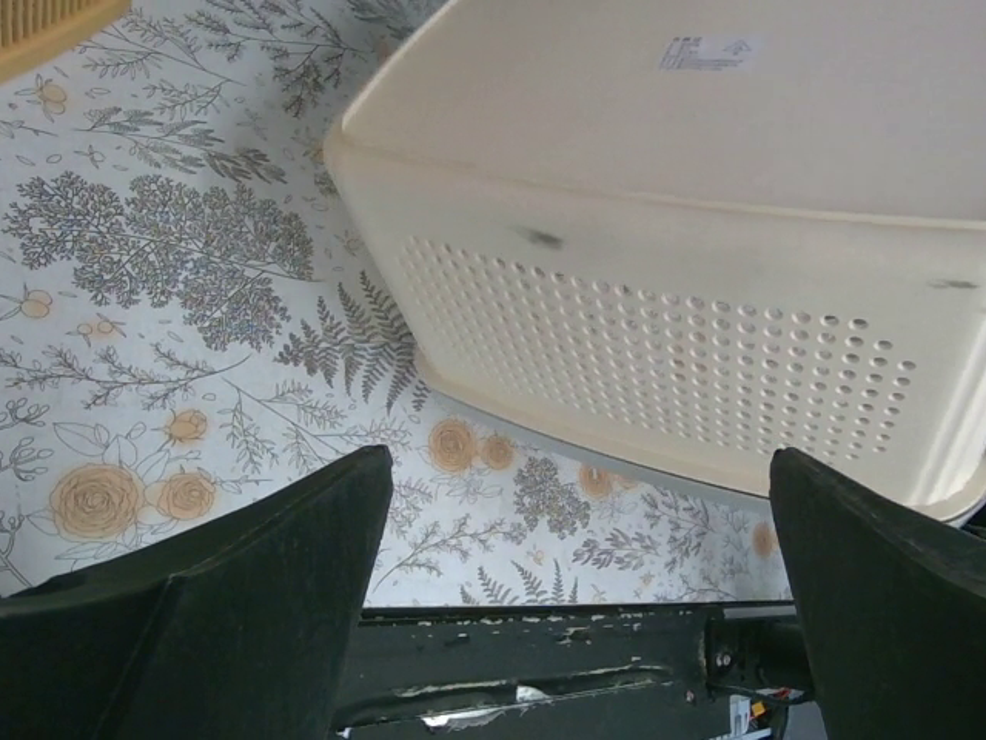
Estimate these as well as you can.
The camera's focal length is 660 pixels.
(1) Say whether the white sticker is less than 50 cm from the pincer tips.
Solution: Yep
